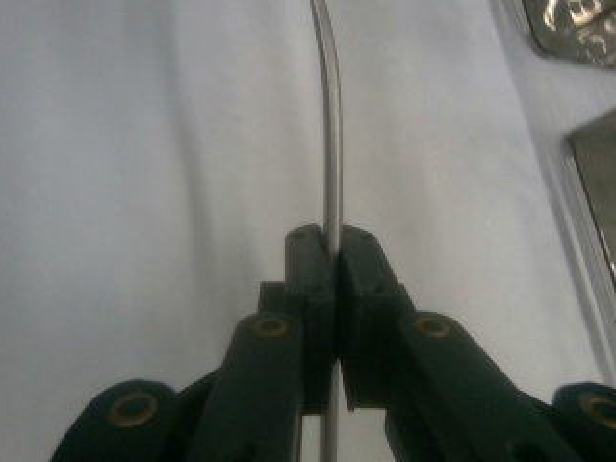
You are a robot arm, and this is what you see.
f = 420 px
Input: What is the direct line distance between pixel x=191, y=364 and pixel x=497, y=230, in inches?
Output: 5.4 inches
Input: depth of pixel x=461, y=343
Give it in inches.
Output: 2.6 inches
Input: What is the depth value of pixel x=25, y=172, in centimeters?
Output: 11.5 centimeters
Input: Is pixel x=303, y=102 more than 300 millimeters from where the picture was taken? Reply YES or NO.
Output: NO
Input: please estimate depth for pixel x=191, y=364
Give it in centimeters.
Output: 11.9 centimeters
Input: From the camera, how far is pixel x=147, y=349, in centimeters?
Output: 11.5 centimeters
